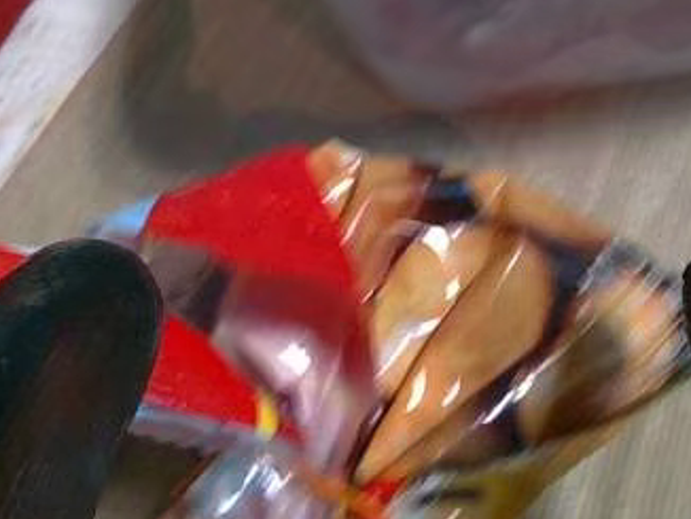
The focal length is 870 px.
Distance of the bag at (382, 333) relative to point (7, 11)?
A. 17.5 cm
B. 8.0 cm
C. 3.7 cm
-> A
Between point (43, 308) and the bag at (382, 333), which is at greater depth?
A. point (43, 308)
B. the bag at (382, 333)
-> B
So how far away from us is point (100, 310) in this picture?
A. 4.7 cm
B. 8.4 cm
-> B
